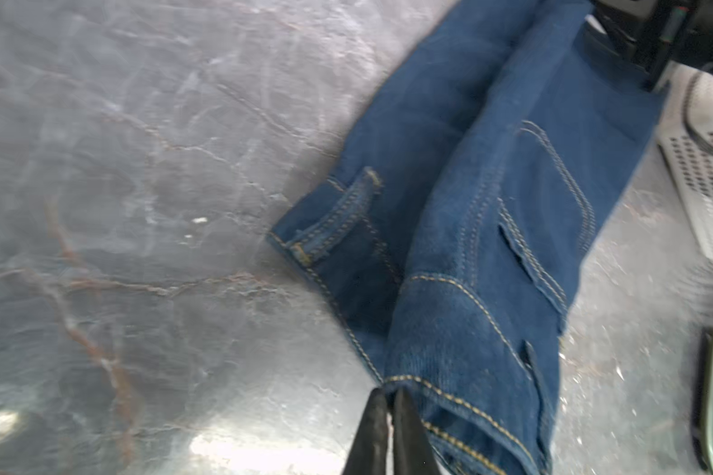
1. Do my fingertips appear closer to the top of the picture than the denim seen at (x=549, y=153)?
no
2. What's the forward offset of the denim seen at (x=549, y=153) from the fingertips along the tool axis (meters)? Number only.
0.189
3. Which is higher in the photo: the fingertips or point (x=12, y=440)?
the fingertips
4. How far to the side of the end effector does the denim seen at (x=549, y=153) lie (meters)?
right: 0.135
